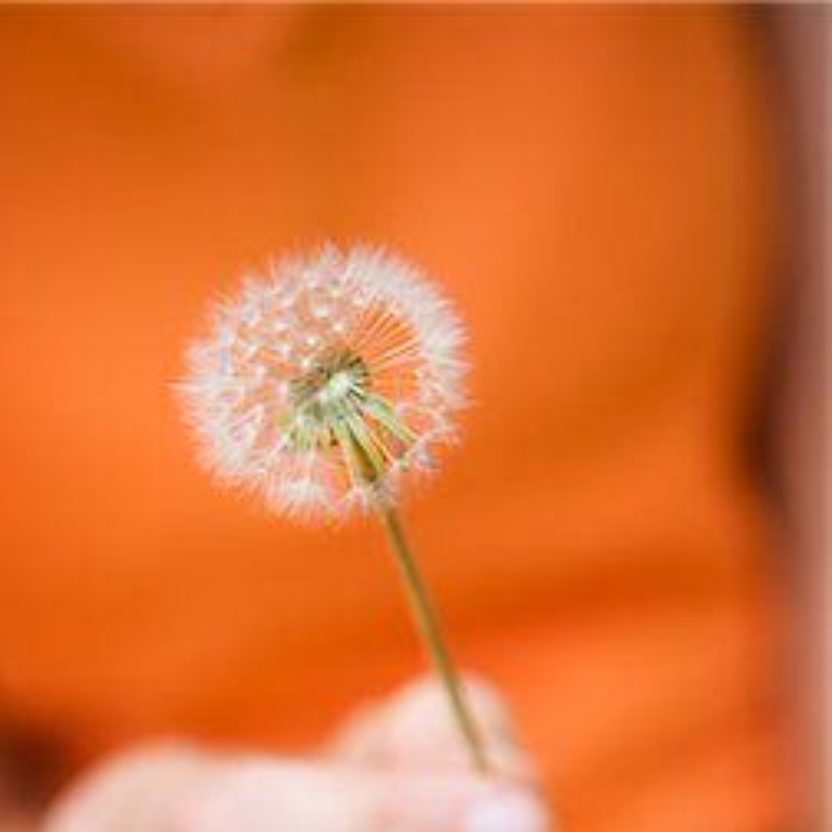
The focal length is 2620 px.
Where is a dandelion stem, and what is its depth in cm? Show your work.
Location: (430, 632)
Opposite edges: (378, 490), (483, 770)
Span in pixels = sqrt((483 - 378)**2 + (770 - 490)**2) = 299 px
True span ~ 4.1 cm
Depth = focal length * true span / span in pixels = 2620 * 4.1 / 299 = 35.9 cm
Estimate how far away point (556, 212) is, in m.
0.534
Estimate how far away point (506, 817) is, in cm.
41.9
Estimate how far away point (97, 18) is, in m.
0.506
